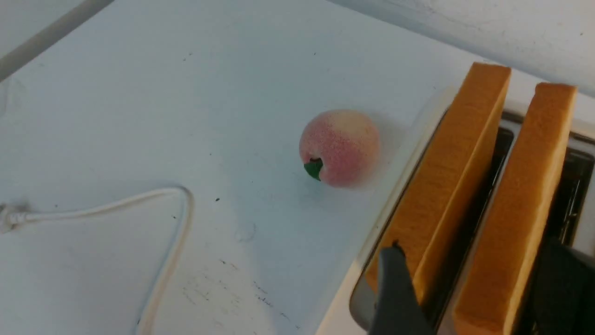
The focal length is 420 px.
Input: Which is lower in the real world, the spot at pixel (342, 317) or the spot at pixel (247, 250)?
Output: spot at pixel (247, 250)
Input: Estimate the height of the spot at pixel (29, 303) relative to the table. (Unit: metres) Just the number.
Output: 0.000
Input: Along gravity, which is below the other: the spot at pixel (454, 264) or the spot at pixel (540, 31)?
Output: spot at pixel (540, 31)
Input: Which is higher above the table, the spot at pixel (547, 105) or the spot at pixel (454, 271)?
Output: spot at pixel (547, 105)
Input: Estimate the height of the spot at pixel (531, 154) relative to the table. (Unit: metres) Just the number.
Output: 0.217
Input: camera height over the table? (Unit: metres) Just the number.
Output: 0.373
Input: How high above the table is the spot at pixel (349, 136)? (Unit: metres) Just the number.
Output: 0.066
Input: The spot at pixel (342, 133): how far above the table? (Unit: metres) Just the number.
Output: 0.068
